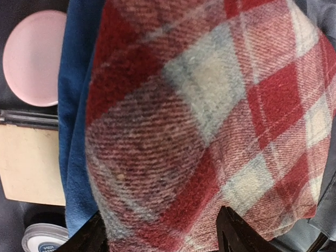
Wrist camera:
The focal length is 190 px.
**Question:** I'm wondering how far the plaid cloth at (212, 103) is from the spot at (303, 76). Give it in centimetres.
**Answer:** The vector from the spot at (303, 76) to the plaid cloth at (212, 103) has a length of 8.5 cm.

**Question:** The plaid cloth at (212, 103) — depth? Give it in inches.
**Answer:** Seen from the camera, the plaid cloth at (212, 103) lies at a depth of 3.2 in.

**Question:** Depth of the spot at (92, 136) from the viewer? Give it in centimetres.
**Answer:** The distance from the camera to the spot at (92, 136) is 6.4 cm.

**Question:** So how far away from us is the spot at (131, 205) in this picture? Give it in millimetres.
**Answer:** The distance from the camera to the spot at (131, 205) is 68 mm.

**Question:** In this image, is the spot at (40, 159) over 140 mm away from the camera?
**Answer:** No

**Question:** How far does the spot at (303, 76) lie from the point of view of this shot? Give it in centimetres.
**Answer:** Looking through the camera, the spot at (303, 76) is about 10.6 cm away.

